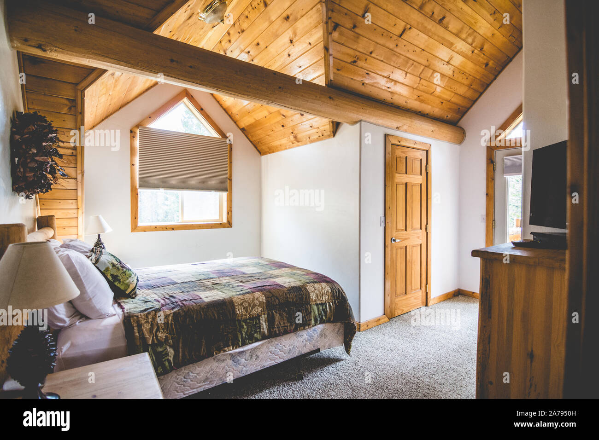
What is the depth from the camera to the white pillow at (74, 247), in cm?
219.7
